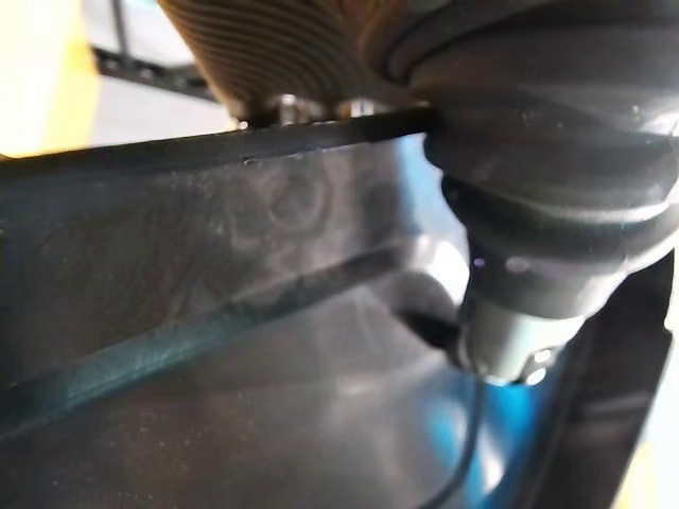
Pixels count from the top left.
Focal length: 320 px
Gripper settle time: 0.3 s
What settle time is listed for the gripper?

The gripper settle time is 0.3 s.

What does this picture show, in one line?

A close-up of a black ribbed part with a light grey tip above a dark, glossy, tray-like surface.

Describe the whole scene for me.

A black ribbed, bellows-like part with a pale grey tip comes in from the upper right, over a dark, shiny, tray-like surface with a raised rim. A thin dark cable-like line runs down below the tip, and there are blue patches on the surface nearby. The background is bright, with yellow and white areas at the upper left.

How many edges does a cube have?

A cube has 12 edges.

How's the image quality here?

Soft and blurry, with blown-out highlights.

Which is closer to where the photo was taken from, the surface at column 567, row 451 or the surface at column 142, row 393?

The surface at column 142, row 393 is the nearer one.

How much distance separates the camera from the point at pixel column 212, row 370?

Around 83 millimetres.

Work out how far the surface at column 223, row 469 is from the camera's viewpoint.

Maybe 85 millimetres.

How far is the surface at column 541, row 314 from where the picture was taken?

Its depth is about 64 millimetres.

